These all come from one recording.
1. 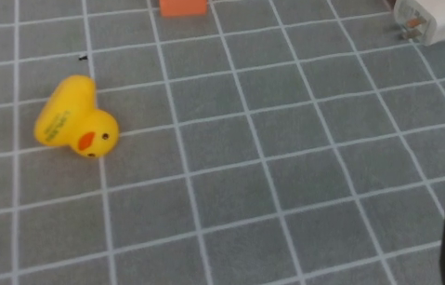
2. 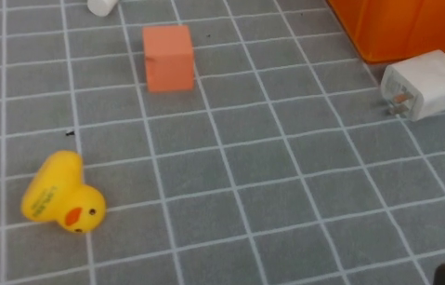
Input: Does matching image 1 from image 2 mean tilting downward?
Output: yes
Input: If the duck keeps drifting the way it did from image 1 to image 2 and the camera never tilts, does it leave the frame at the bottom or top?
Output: bottom
